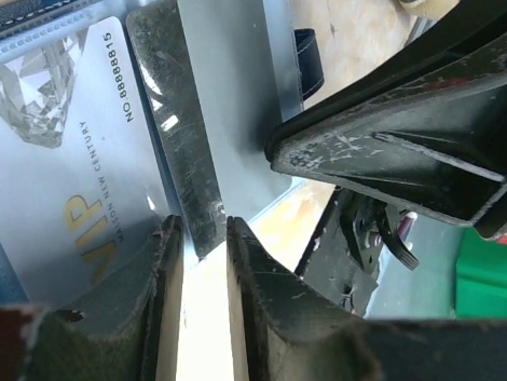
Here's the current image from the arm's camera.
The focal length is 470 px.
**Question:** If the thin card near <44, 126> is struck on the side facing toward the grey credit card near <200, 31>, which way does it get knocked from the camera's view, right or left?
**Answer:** Left.

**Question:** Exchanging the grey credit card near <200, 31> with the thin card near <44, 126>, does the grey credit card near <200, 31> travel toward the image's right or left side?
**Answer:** Left.

